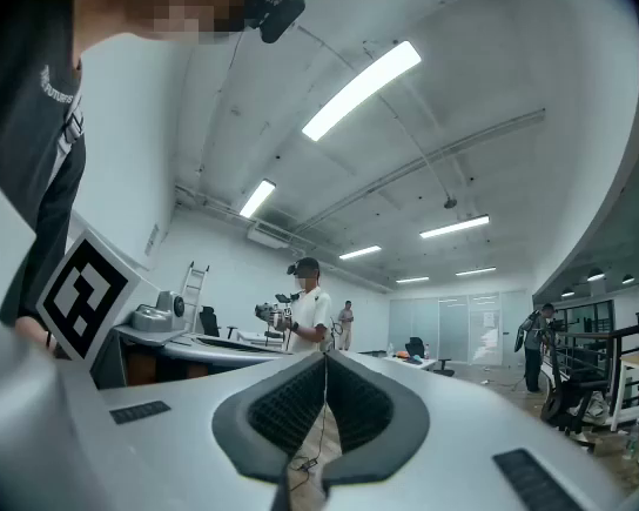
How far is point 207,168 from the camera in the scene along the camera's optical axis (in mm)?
2751

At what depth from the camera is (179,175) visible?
280.9 centimetres

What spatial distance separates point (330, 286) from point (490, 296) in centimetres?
555.8

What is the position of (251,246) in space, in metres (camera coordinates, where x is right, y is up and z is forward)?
(-1.766, 0.252, 4.519)

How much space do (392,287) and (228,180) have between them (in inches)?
285.77

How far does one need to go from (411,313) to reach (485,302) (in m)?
2.840

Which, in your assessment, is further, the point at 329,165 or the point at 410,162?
the point at 329,165

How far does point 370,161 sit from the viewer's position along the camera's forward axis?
250.6 cm

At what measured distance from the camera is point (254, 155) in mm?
2523

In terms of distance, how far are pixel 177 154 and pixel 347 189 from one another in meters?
3.038

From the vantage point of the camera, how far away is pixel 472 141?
166.6 centimetres

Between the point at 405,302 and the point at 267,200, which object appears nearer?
the point at 267,200

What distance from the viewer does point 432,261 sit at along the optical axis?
6084mm

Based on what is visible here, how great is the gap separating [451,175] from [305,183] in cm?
263.1

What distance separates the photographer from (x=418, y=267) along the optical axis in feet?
22.289

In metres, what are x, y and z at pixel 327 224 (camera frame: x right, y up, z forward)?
(0.205, 0.840, 4.836)

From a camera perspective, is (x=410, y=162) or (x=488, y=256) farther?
(x=488, y=256)

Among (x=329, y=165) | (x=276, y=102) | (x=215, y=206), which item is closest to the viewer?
(x=276, y=102)

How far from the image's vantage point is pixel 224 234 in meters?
4.118

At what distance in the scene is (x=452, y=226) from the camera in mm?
2549

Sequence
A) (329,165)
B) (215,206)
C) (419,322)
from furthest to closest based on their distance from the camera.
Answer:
(419,322) > (215,206) > (329,165)

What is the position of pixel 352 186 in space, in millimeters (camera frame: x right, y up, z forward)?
(593, 1252, 3060)

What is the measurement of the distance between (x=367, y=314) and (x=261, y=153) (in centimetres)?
637.2
